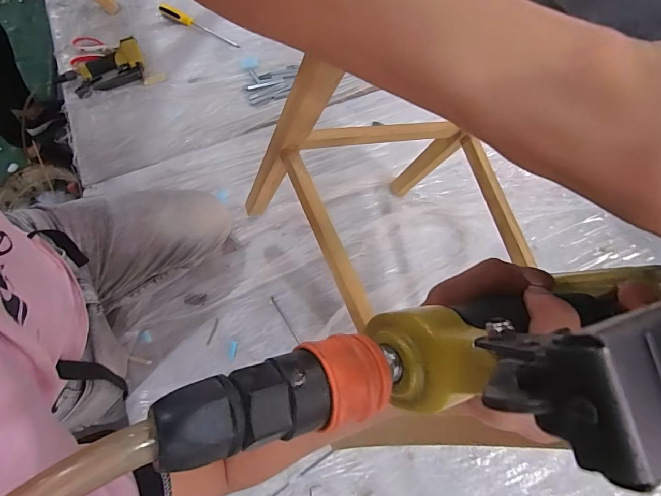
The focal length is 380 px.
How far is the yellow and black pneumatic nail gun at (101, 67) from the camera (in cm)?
102.5
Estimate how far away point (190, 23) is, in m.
1.10
